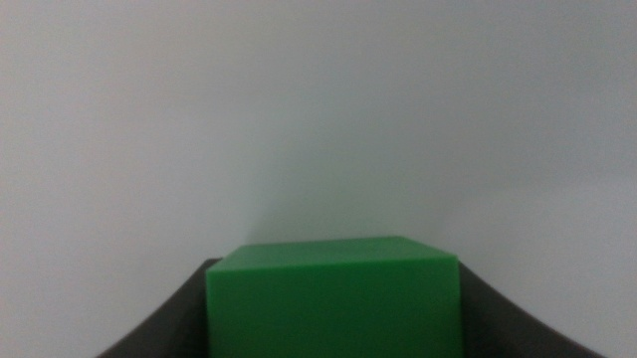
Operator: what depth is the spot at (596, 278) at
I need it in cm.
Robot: 15.5 centimeters.
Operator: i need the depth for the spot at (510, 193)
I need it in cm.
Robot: 15.6 centimeters.
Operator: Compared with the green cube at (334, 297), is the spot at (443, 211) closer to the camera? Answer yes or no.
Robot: No.
